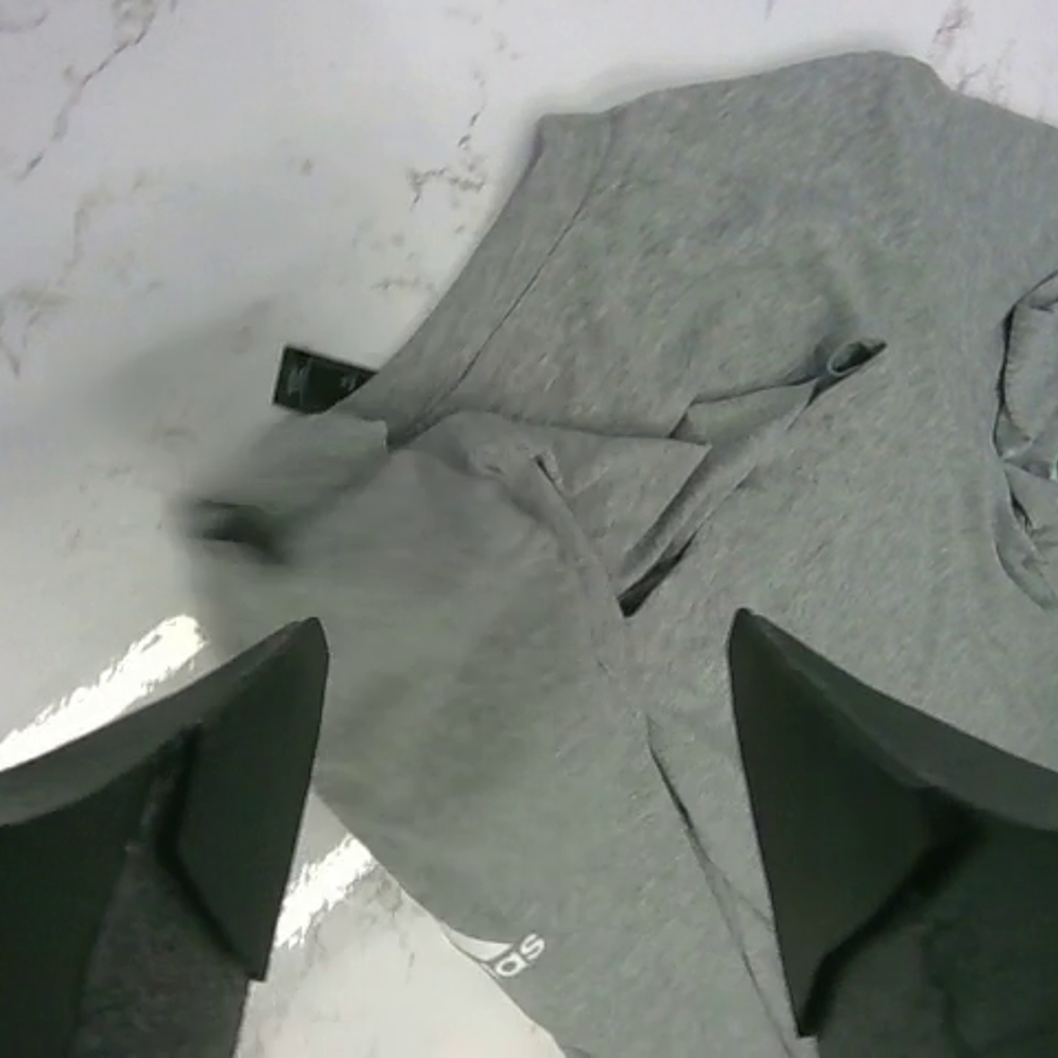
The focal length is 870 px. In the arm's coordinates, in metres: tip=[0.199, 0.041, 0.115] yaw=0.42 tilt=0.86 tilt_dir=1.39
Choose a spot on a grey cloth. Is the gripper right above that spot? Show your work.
Grey cloth: at (763, 351)
Where the gripper would land: (348, 554)
Error right in the image ≈ 0.172 m
Error up in the image ≈ 0.048 m
Image right, in the arm's axes = (cos(yaw), sin(yaw)) = (cos(0.42), sin(0.42)) = (0.913, 0.408)
Image up, in the arm's axes = (-sin(yaw), cos(yaw)) = (-0.408, 0.913)
Move = error right × image right + error up × image up = 0.172 × (0.913, 0.408) + 0.048 × (-0.408, 0.913) = (0.137, 0.114) m
Goal = tip + move = (0.199, 0.041) + (0.137, 0.114) = (0.336, 0.155) m
Length of the move = √(0.137² + 0.114²) = 0.178 m
Lined up (within 0.02 m)? 0.178 ≥ 0.02, so no
